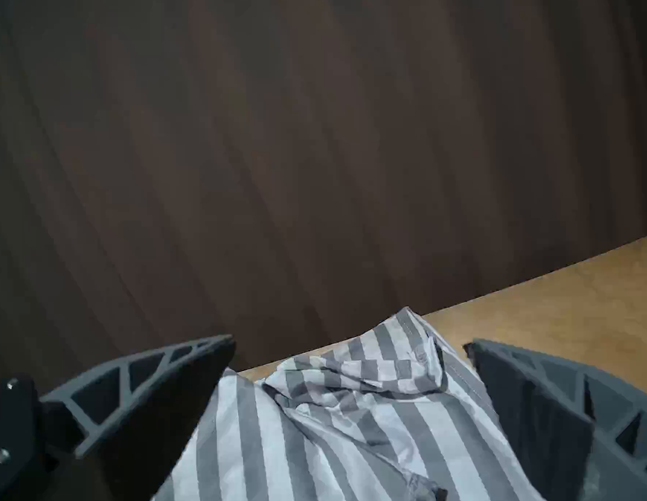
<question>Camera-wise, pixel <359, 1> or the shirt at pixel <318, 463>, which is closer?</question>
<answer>the shirt at pixel <318, 463></answer>
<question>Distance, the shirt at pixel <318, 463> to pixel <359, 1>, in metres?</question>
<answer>0.793 m</answer>
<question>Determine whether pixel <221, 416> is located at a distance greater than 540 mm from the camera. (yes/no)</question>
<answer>no</answer>
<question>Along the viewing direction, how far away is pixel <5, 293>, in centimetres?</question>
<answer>106.1 cm</answer>
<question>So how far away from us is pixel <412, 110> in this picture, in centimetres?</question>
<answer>74.6 cm</answer>
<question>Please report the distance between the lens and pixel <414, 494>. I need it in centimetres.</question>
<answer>18.8 cm</answer>
